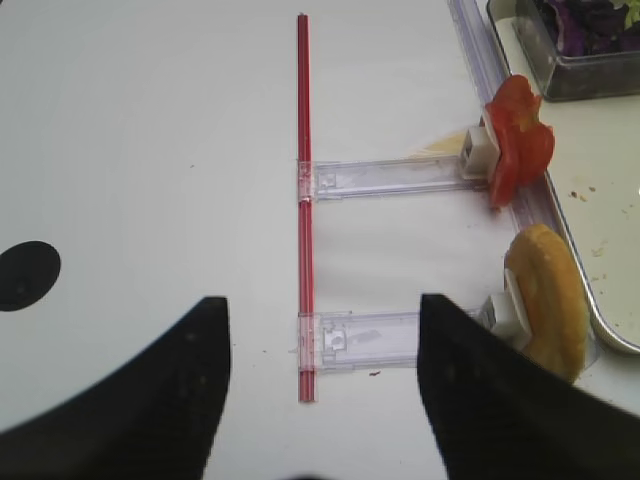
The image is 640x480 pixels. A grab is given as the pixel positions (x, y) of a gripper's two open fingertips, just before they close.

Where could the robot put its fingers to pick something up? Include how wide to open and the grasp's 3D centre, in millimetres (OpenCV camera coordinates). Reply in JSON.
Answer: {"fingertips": [[443, 151], [558, 144]], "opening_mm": 86, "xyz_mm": [139, -53, 380]}

